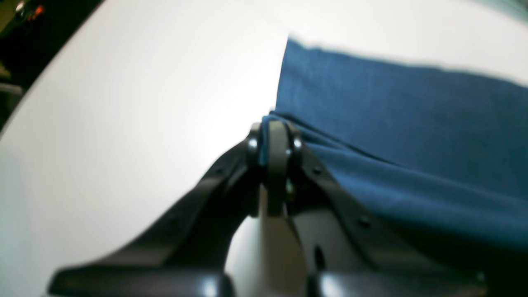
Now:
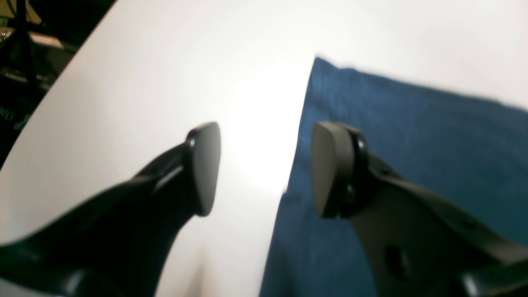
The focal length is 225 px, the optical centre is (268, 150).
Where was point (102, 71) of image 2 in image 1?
[23, 156]
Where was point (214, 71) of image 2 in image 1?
[158, 150]
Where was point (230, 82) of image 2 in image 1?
[177, 163]
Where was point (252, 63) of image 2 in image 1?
[203, 138]
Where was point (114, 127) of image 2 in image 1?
[29, 230]
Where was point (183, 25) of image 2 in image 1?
[127, 96]
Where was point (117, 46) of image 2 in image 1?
[46, 124]
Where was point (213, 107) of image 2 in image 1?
[155, 196]
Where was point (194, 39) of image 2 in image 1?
[138, 113]
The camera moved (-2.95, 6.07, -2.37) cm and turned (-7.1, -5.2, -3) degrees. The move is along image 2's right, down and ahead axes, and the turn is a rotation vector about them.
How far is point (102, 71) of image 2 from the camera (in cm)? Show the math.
In image 1: (23, 156)
Lens distortion: too large to triangulate
Depth by eye ≈ 27.5 cm
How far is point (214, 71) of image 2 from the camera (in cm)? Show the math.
In image 1: (158, 150)
Lens distortion: small
Without the rotation = (158, 150) rotated by (7.1, 5.2, 3) degrees = (182, 117)
Disparity in y = 117 − 71 = 46 px
Pixels from centre = 117 − 150 = -33 px
Depth = (focal length × move down − pixels from centre × move ahead) / disparity = (225 × 6.07 − (-33) × (-2.37)) / 46 = (1365.75 − 78.21) / 46 = 1287.54 / 46 = 28.0 cm
